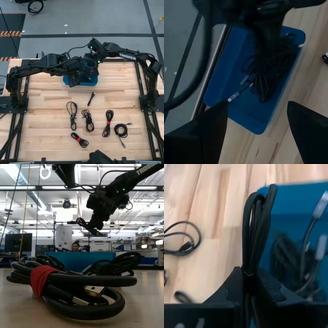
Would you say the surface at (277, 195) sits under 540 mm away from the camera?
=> yes
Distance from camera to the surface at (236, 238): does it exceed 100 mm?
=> yes
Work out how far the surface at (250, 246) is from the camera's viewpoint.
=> About 100 mm from the camera.
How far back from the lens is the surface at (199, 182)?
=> That's 395 mm.
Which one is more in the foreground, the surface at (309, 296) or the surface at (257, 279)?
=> That would be the surface at (257, 279).
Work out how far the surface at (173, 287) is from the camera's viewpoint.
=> The surface at (173, 287) sits about 296 mm away.
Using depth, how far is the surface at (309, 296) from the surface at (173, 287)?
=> It comes to 254 mm.
